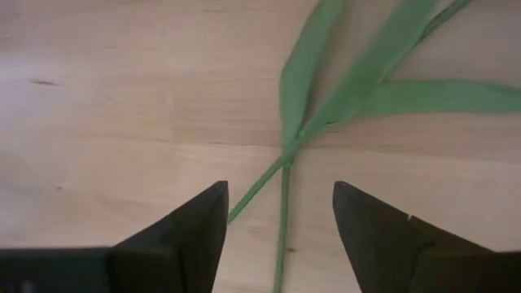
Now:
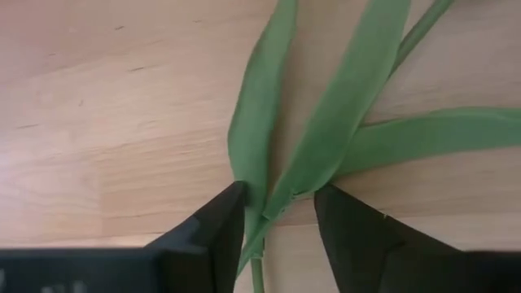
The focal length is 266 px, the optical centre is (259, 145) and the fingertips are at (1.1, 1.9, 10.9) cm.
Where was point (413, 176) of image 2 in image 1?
[417, 124]
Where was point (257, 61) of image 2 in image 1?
[315, 19]
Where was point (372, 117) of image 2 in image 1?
[396, 75]
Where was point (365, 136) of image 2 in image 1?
[386, 90]
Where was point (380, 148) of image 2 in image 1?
[398, 99]
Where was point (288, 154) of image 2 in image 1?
[324, 95]
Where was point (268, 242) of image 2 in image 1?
[297, 159]
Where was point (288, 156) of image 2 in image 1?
[324, 97]
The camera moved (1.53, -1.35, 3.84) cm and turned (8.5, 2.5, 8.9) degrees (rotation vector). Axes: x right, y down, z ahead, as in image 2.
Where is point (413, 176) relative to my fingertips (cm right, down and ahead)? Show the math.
Same point in image 1: (417, 124)
Lens distortion: small
Corrected for the turn = (417, 124) rotated by (-8.5, -2.5, -8.9) degrees = (399, 141)
Disparity in y = 141 - 176 = -35 px
Pixels from centre = 141 - 145 = -4 px
Depth = (focal length × move down - pixels from centre × move ahead) / disparity = (266 × (-1.35) - (-4) × 3.84) / (-35) = (-359.1 - (-15.36)) / (-35) = -343.74 / (-35) = 9.8 cm
Right of the camera = (x - centre x) × depth / focal length = (413 - 259) × 9.8 / 266 = 5.7 cm
Down from the camera = (y - centre y) × depth / focal length = (176 - 145) × 9.8 / 266 = 1.1 cm
Offset = (right, down, depth) - fingertips = (5.7, 1.1, 9.8) - (1.1, 1.9, 10.9) = (4.6, -0.8, -1.1) cm
Between the fingers? maybe
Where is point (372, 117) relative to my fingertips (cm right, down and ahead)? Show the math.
Same point in image 1: (396, 75)
Lens distortion: small, but the point shifts too little to triangulate reliably
Depth ≈ 9.2 cm
Right of the camera = (x - centre x) × depth / focal length = (372 - 259) × 9.2 / 266 = 3.9 cm
Down from the camera = (y - centre y) × depth / focal length = (117 - 145) × 9.2 / 266 = -1.0 cm
Offset = (right, down, depth) - fingertips = (3.9, -1.0, 9.2) - (1.1, 1.9, 10.9) = (2.8, -2.9, -1.7) cm
Between the fingers? no
